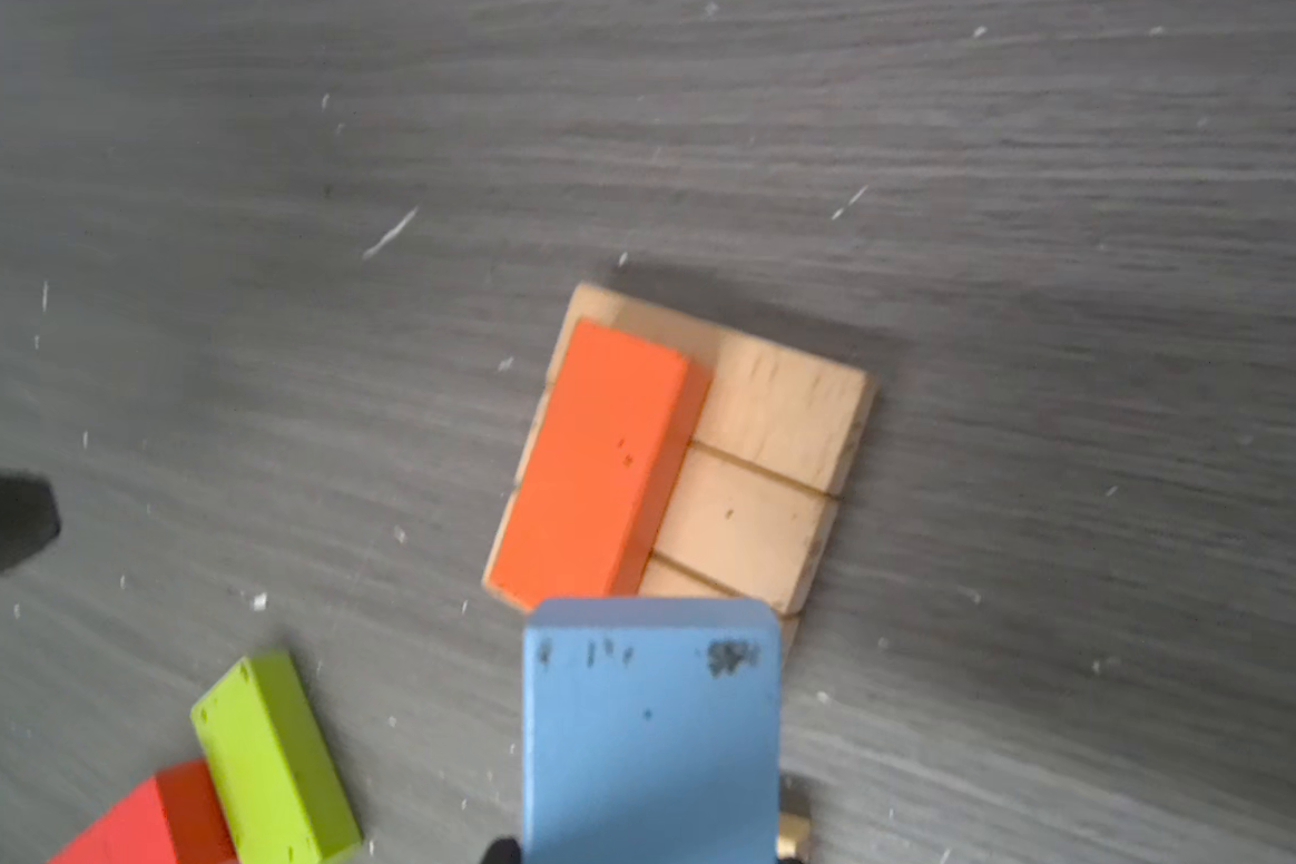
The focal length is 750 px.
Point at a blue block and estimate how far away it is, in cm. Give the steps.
Position in the image: (654, 697)
Edges: (523, 862), (775, 862)
Span in pixels = 775 - 523 = 252 px
True span ≈ 2.6 cm
Distance from the camera = focal length · true span / span in pixels = 750 · 2.6 / 252 = 7.7 cm
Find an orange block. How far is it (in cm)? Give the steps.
Position in the image: (624, 405)
Edges: (530, 455), (665, 503)
Span in pixels = √((665 - 530)² + (503 - 455)²) = 143 px
True span ≈ 3.2 cm
Distance from the camera = focal length · true span / span in pixels = 750 · 3.2 / 143 = 16.8 cm
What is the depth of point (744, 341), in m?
0.164
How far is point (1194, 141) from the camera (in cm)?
14.5
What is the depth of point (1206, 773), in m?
0.135
